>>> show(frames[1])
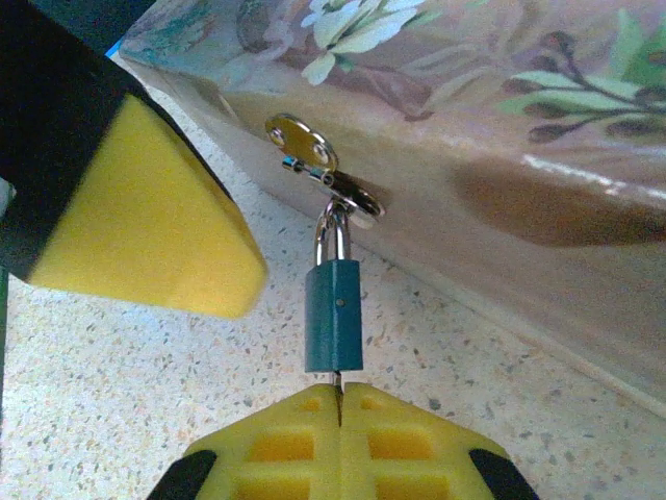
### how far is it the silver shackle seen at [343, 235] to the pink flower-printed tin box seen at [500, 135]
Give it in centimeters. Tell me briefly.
About 4.8 centimeters, straight-line.

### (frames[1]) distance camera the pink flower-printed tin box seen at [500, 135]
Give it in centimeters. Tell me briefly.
Its depth is about 5.2 centimeters.

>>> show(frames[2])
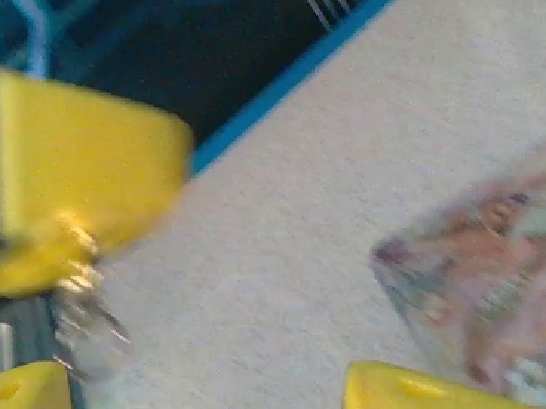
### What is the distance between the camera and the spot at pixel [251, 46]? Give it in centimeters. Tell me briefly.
It's 77.1 centimeters away.

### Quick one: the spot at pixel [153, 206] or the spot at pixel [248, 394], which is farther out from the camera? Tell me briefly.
The spot at pixel [248, 394] is the more distant one.

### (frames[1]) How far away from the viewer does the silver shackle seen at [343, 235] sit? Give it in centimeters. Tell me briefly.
Approximately 9.4 centimeters.

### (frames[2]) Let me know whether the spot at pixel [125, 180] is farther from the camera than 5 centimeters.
yes

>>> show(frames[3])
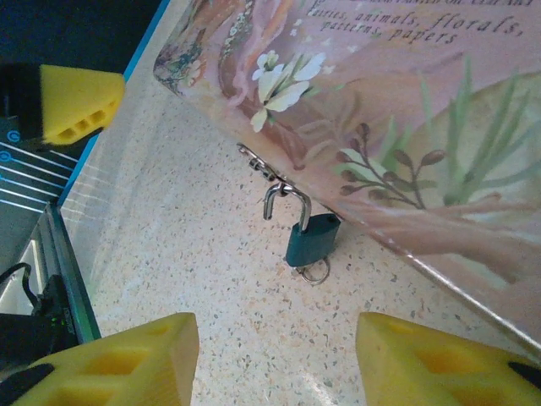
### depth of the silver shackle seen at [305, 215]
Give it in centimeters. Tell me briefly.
Its depth is about 15.2 centimeters.

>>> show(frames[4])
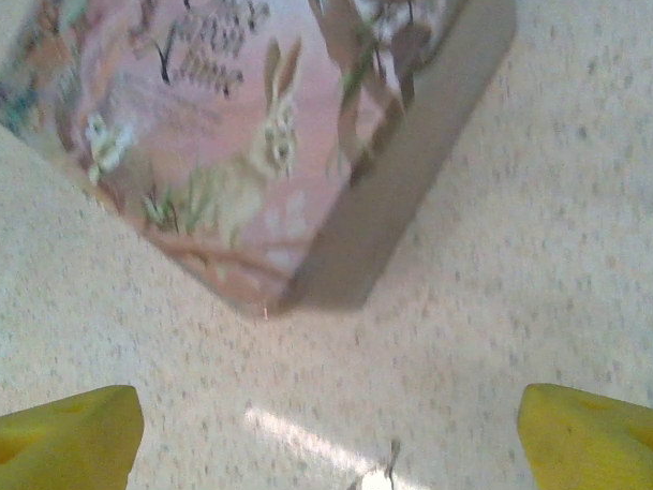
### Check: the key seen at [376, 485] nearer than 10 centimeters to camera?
no

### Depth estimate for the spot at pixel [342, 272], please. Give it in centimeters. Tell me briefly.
Looks like 17.4 centimeters.

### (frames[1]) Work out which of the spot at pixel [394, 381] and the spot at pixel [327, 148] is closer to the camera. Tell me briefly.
The spot at pixel [327, 148] is nearer.

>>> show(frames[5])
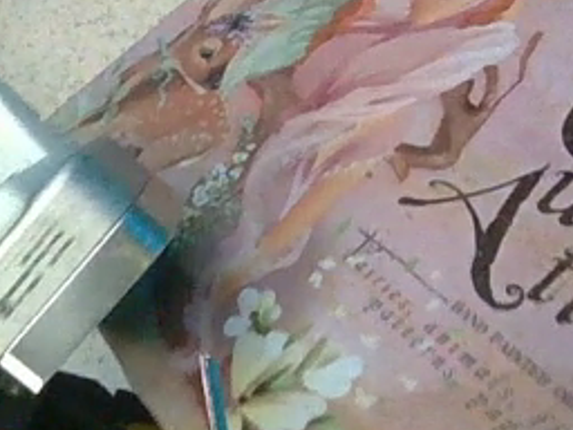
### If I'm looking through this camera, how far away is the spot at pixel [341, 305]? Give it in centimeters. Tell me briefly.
19.7 centimeters from the camera.

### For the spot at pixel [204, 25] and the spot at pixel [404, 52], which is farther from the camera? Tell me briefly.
That's the spot at pixel [204, 25].

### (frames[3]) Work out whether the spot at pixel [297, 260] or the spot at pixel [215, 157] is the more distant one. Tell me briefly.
Farther: the spot at pixel [215, 157]

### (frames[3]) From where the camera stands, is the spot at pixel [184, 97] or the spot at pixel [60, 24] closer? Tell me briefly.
The spot at pixel [184, 97] is nearer the lens.

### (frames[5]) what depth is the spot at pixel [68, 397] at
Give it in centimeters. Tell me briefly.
20.6 centimeters or so.

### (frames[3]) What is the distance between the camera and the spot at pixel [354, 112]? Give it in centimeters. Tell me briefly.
The spot at pixel [354, 112] sits about 9.0 centimeters away.

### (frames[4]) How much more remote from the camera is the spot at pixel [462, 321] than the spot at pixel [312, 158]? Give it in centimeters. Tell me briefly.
by 5.1 centimeters

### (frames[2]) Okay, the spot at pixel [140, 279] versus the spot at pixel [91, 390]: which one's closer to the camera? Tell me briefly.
The spot at pixel [91, 390] sits closer.

